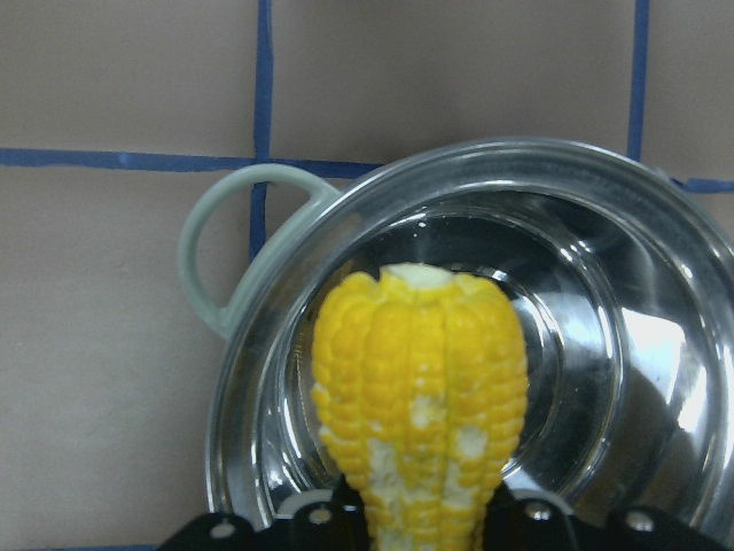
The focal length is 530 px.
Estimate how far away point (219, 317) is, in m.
0.200
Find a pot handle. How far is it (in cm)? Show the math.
Position in the image: (223, 320)
Endpoints: (189, 300), (293, 167)
Size in pixels = √((293 − 189)² + (300 − 167)²) = 169 px
True size ≈ 6.5 cm
Distance from the camera = focal length × true size / size in pixels = 530 × 6.5 / 169 = 20.4 cm
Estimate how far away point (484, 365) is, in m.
0.103
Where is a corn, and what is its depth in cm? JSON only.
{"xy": [421, 372], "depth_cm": 9.9}
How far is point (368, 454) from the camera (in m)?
0.106
